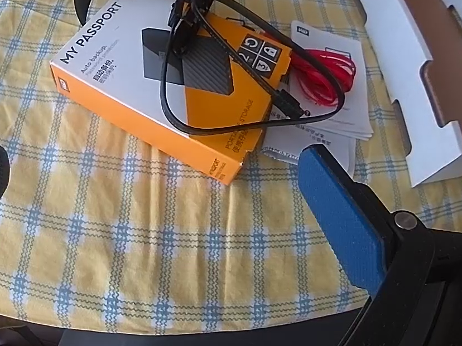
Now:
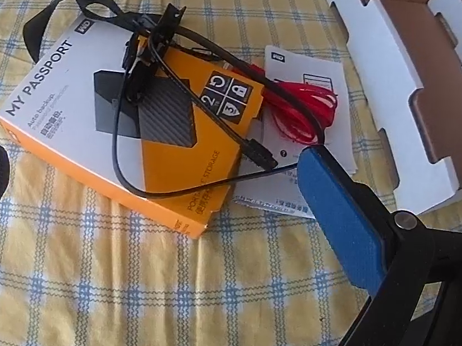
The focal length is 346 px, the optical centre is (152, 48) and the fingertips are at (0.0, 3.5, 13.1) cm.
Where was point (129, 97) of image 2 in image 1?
[174, 50]
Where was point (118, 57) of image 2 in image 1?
[164, 17]
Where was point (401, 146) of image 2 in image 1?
[413, 115]
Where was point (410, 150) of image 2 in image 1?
[420, 117]
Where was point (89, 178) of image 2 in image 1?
[135, 120]
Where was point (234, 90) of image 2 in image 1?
[265, 51]
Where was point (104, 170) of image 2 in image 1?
[151, 111]
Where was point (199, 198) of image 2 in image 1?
[235, 138]
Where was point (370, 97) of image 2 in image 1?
[385, 72]
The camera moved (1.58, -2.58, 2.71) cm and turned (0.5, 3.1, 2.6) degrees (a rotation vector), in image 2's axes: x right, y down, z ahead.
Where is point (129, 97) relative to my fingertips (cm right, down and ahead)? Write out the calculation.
Match in image 1: (174, 50)
Lens distortion: small
With the camera's turn undone = (174, 50) rotated by (-0.5, -3.1, -2.6) degrees = (155, 52)
Parallax in y = 52 - 97 = -45 px
Pixels from centre = 52 - 48 = 4 px
Depth = (focal length · move down - pixels from centre · move ahead) / parallax = (346 · (-2.58) - 4 · 2.71) / (-45) = (-892.68 - 10.84) / (-45) = -903.52 / (-45) = 20.1 cm
Right of the camera = (x - centre x) · depth / focal length = (129 - 152) · 20.1 / 346 = -1.3 cm
Down from the camera = (y - centre y) · depth / focal length = (97 - 48) · 20.1 / 346 = 2.8 cm
From the fingertips = (right, down, depth) - fingertips = (-1.3, 2.8, 20.1) - (0.0, 3.5, 13.1) = (-1.3, -0.7, 7.0) cm
If I closed now, would that point be between the fingertips? no
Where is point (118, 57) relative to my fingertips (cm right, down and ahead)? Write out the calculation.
Match in image 1: (164, 17)
Lens distortion: small
With the camera's turn undone = (164, 17) rotated by (-0.5, -3.1, -2.6) degrees = (144, 20)
Parallax in y = 20 - 57 = -37 px
Pixels from centre = 20 - 48 = -28 px
Depth = (focal length · move down - pixels from centre · move ahead) / parallax = (346 · (-2.58) - (-28) · 2.71) / (-37) = (-892.68 - (-75.88)) / (-37) = -816.8 / (-37) = 22.1 cm
Right of the camera = (x - centre x) · depth / focal length = (118 - 152) · 22.1 / 346 = -2.2 cm
Down from the camera = (y - centre y) · depth / focal length = (57 - 48) · 22.1 / 346 = 0.6 cm
From the fingertips = (right, down, depth) - fingertips = (-2.2, 0.6, 22.1) - (0.0, 3.5, 13.1) = (-2.2, -2.9, 9.0) cm
If I closed now, would that point be between the fingertips? no
